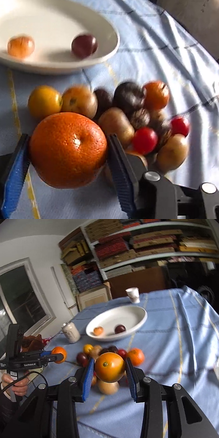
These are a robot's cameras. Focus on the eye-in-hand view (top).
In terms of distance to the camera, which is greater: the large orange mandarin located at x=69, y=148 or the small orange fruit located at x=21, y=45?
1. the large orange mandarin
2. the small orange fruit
2
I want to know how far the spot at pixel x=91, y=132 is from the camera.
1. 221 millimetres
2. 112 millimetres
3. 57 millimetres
2
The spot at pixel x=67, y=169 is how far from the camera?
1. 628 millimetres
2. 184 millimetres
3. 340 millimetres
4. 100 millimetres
4
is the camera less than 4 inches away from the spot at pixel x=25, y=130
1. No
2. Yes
1
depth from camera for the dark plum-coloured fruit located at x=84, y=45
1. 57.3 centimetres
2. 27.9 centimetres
2
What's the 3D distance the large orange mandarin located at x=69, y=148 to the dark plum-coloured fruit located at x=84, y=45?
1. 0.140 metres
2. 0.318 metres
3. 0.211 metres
3
